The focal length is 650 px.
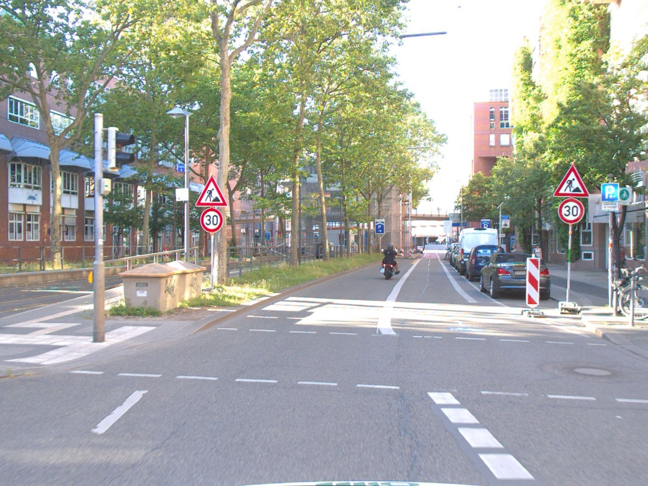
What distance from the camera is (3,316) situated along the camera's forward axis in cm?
1369

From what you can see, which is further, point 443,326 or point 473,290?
point 473,290

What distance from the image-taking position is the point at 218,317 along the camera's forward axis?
12.8 m

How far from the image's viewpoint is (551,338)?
1127 centimetres

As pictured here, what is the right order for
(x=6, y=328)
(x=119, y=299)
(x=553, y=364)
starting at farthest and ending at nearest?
1. (x=119, y=299)
2. (x=6, y=328)
3. (x=553, y=364)

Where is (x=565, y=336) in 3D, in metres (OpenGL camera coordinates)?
(4.26, -1.58, -11.51)

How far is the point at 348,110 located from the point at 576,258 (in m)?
16.9

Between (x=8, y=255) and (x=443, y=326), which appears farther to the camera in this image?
(x=8, y=255)

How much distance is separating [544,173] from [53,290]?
21438mm

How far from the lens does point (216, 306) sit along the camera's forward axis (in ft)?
48.4

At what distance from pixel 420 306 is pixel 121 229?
48.1 meters

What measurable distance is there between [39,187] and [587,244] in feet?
136

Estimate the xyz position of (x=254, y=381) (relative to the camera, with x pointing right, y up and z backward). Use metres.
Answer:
(-0.77, -1.48, -7.36)

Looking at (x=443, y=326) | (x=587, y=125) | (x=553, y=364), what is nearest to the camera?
(x=553, y=364)

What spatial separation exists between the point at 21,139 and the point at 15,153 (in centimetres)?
217

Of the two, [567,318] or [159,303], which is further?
[567,318]

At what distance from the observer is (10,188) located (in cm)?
5015

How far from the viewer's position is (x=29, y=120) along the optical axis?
52.6 metres

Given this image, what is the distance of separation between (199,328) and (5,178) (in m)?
44.4

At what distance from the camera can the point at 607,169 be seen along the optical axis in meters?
25.5

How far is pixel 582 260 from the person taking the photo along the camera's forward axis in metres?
40.7

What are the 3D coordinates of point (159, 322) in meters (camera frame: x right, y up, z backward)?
(-2.99, -1.38, -11.95)

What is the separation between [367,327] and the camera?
12302 mm
